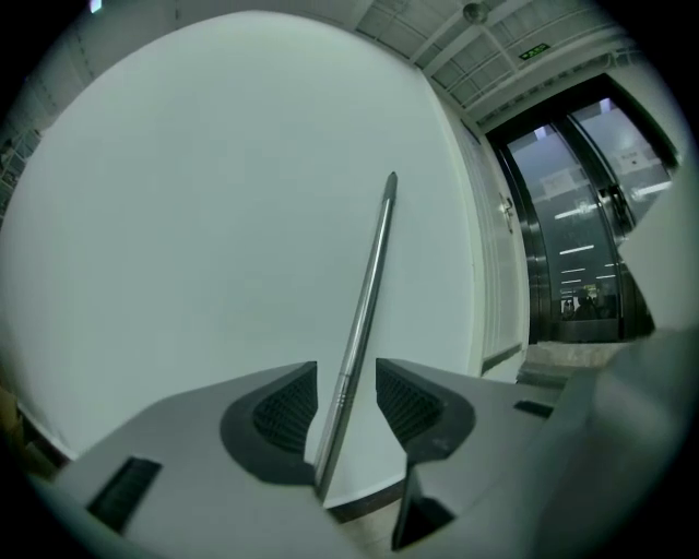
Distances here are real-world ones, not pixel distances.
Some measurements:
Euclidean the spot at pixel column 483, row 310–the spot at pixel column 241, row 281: 0.563 m.
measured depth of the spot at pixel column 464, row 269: 0.410 m.
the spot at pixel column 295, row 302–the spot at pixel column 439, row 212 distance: 0.409 m.
